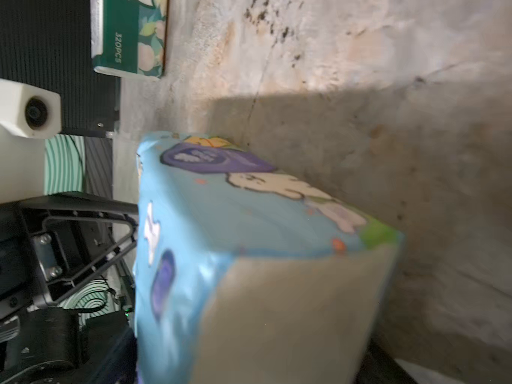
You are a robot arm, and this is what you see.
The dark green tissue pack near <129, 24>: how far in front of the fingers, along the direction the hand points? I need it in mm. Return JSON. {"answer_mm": 205}
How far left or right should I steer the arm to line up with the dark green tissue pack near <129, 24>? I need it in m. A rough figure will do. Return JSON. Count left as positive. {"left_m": 0.10}
